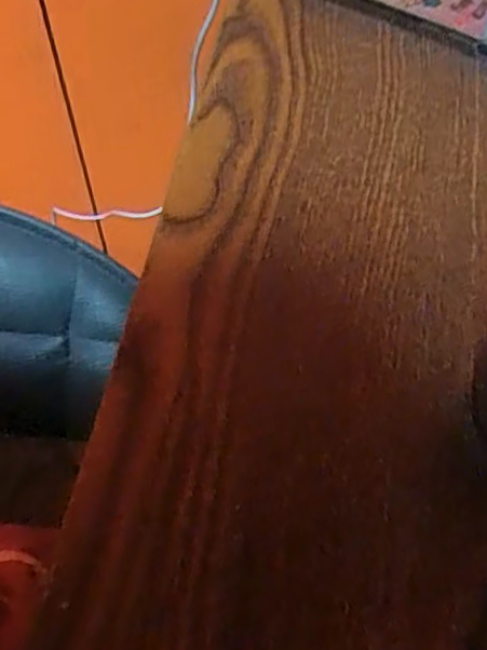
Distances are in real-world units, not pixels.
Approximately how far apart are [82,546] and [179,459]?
0.039 metres

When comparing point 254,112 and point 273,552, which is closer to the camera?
point 273,552

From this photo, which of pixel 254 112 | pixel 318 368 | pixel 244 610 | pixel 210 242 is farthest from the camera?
pixel 254 112

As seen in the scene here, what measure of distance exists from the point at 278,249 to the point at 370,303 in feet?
0.136

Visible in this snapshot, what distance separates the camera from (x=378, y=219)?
0.281 meters

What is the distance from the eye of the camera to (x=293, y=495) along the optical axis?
22.2 centimetres

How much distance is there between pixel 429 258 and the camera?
270 millimetres

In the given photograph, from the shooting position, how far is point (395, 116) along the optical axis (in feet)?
1.019

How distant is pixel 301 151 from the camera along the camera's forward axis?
0.979 ft

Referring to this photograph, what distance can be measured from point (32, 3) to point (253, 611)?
2.278 ft

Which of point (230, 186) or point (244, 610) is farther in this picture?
point (230, 186)

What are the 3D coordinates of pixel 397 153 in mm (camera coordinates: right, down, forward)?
(63, -69, 298)

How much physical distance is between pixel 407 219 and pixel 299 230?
4.2 centimetres

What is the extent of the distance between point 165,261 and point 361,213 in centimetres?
7.8

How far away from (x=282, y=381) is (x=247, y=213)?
0.075 meters

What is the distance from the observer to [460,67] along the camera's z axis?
0.321 m

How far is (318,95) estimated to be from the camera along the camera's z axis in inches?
12.49

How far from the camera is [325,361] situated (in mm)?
248

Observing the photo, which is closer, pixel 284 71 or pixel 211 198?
pixel 211 198

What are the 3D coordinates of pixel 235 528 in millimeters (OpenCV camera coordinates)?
(-2, 62, 216)

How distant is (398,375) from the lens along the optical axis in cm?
24.5

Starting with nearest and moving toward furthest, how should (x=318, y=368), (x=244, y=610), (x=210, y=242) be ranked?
(x=244, y=610) → (x=318, y=368) → (x=210, y=242)

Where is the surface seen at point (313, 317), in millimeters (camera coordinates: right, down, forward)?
(25, -2, 256)
